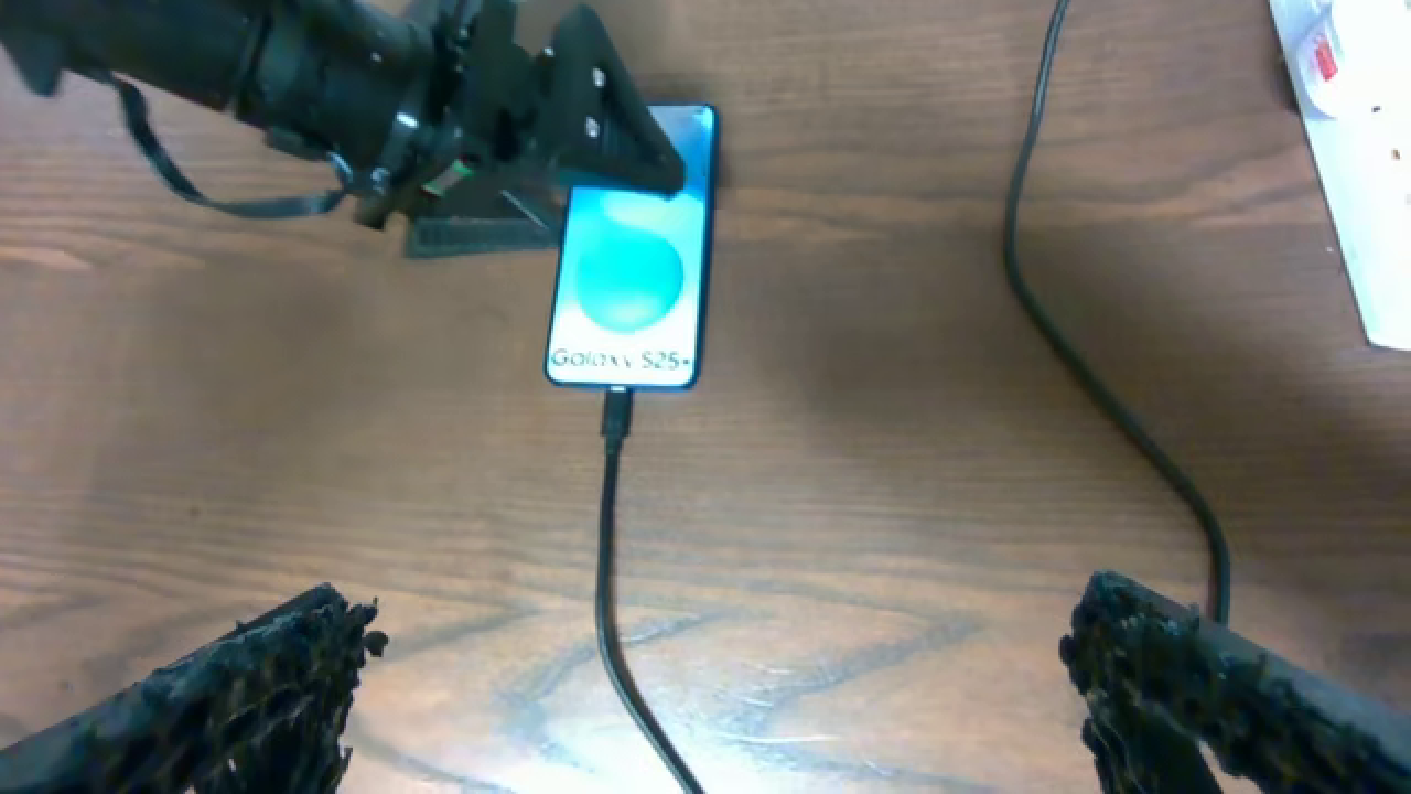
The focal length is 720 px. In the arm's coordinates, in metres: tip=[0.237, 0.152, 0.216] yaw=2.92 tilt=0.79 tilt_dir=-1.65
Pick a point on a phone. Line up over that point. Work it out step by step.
Phone: at (633, 256)
Going straight down, the gripper lands at: (776, 654)
Gap right in the image ≈ -0.063 m
Gap up in the image ≈ 0.185 m
Image right, in the arm's axes = (cos(yaw), sin(yaw)) = (cos(2.92), sin(2.92)) = (-0.976, 0.220)
Image up, in the arm's axes = (-sin(yaw), cos(yaw)) = (-0.220, -0.976)
Move = gap right × image right + gap up × image up = -0.063 × (-0.976, 0.220) + 0.185 × (-0.220, -0.976) = (0.021, -0.194) m
Goal = tip + move = (0.237, 0.152) + (0.021, -0.194) = (0.258, -0.042) m
Distance to move = √(0.021² + (-0.194)²) = 0.195 m
Lined up already (within 0.02 m)? 0.195 ≥ 0.02, so no
